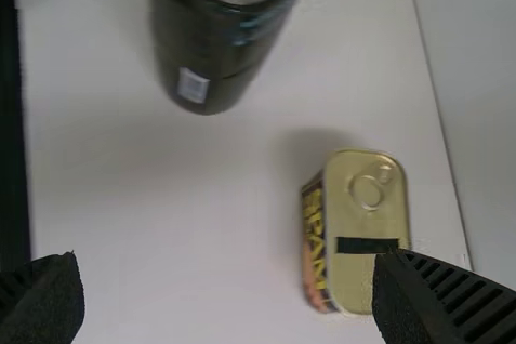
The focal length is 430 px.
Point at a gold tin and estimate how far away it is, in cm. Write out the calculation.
Pixel: (355, 201)
Endpoints: (354, 149), (357, 314)
Apparent size = sqrt((357 - 354)^2 + (314 - 149)^2) = 165 px
True size: about 9.8 cm
Depth = focal length * true size / apparent size = 430 * 9.8 / 165 = 25.5 cm
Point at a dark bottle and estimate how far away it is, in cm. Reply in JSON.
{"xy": [217, 25], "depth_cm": 18.9}
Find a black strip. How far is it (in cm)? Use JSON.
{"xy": [349, 247], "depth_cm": 24.6}
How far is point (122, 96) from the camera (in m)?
0.278
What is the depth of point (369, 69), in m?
0.329
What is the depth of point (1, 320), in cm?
8.3
